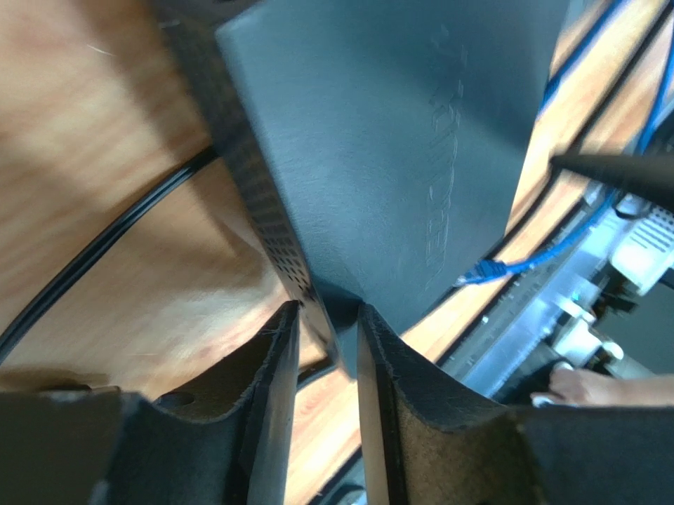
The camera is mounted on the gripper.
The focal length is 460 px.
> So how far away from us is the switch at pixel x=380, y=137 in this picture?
Looks like 10.4 cm.
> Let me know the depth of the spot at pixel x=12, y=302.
9.0 cm or so.
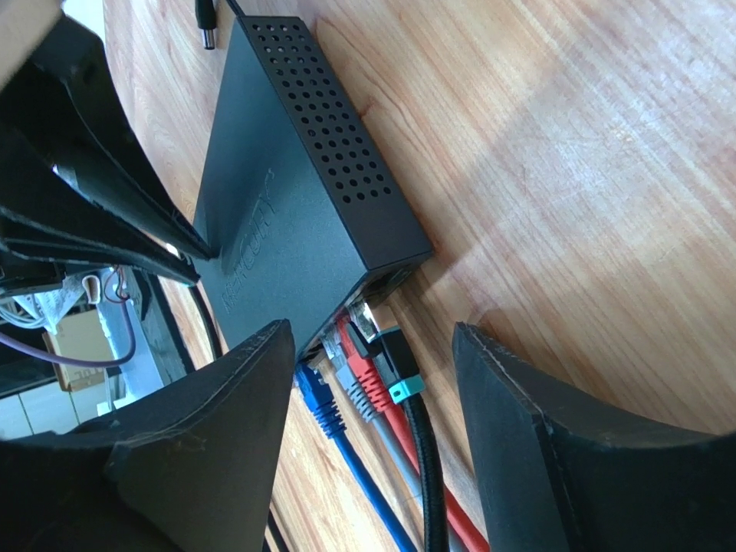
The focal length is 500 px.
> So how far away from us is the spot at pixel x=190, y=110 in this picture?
Looks like 30.3 cm.
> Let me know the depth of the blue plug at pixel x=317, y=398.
21.3 cm or so.
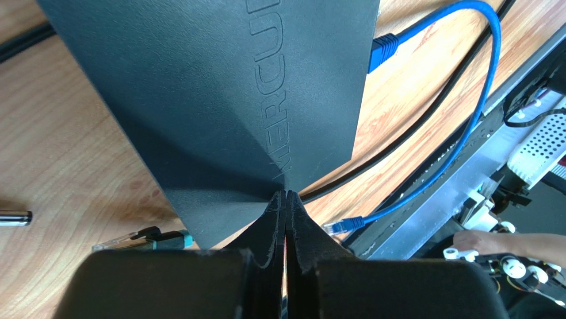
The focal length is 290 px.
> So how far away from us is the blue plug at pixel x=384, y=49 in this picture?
Looks like 14.2 cm.
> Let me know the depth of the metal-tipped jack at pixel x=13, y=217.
9.7 cm or so.
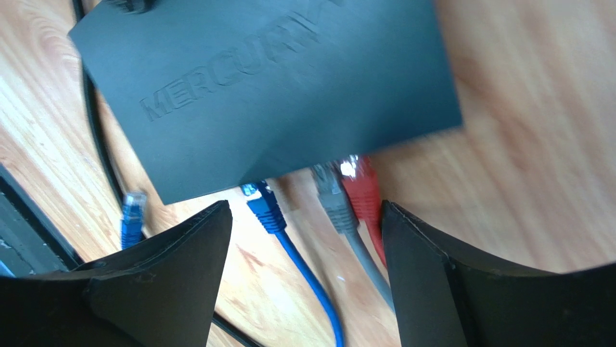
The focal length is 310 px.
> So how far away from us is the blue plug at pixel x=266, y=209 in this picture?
Looks like 16.1 cm.
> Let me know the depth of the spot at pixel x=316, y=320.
21.0 cm or so.
